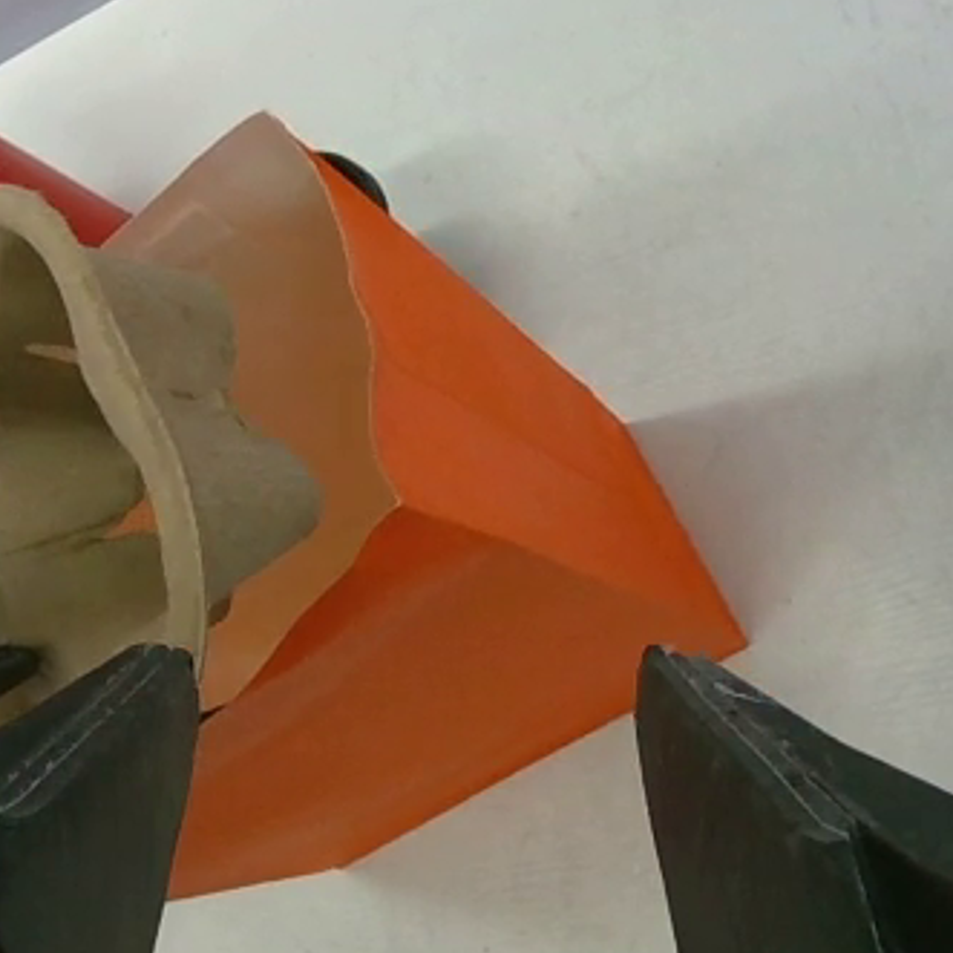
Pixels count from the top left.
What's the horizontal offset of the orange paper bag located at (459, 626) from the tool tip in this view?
1.3 cm to the right
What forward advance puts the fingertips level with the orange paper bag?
7.4 cm
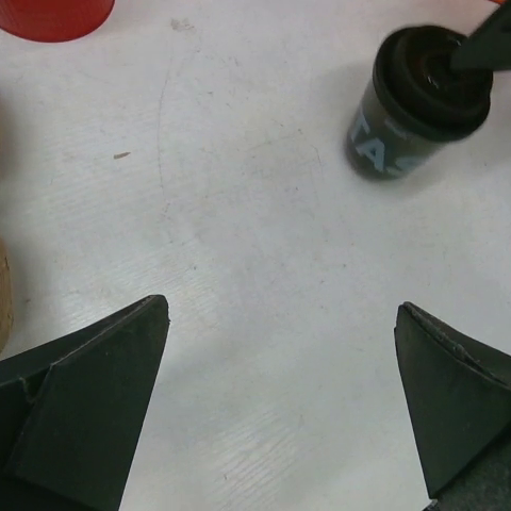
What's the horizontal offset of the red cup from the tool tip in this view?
18.6 cm to the left
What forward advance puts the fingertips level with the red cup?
24.2 cm
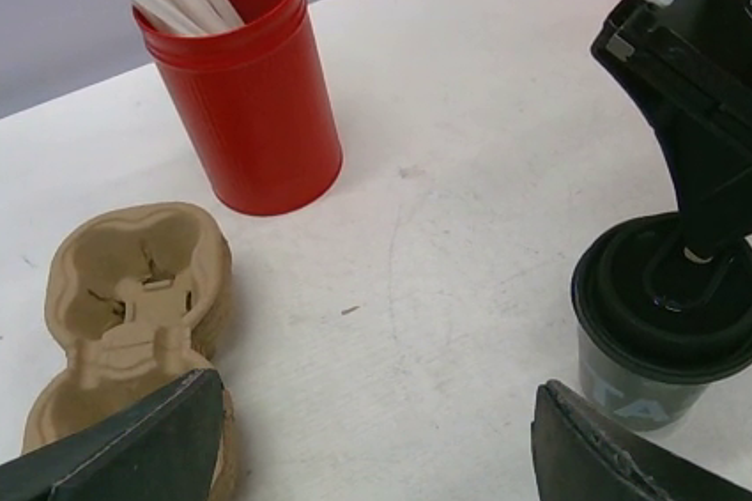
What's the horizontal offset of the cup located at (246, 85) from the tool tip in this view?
9.3 cm to the left
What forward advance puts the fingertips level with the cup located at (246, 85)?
29.7 cm
